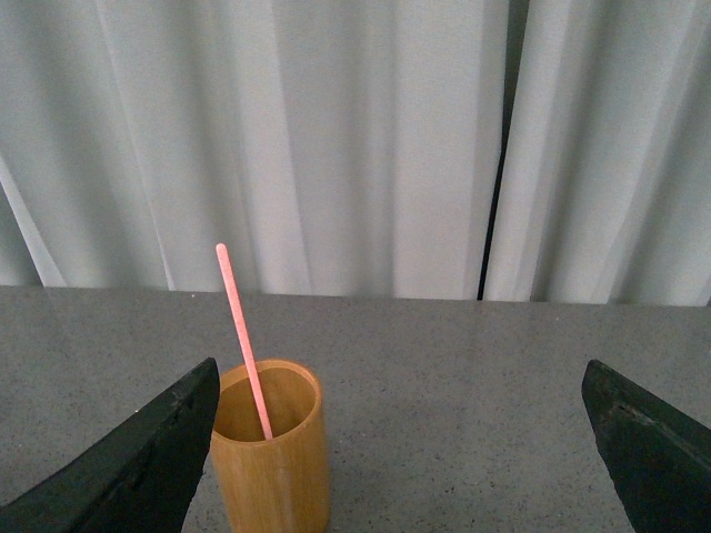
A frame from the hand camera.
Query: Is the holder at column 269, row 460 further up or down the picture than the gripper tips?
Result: down
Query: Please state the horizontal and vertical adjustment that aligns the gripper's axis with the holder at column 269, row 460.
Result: left: 60mm; down: 161mm
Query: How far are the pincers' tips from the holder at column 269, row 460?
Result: 197mm
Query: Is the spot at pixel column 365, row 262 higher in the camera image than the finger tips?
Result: yes
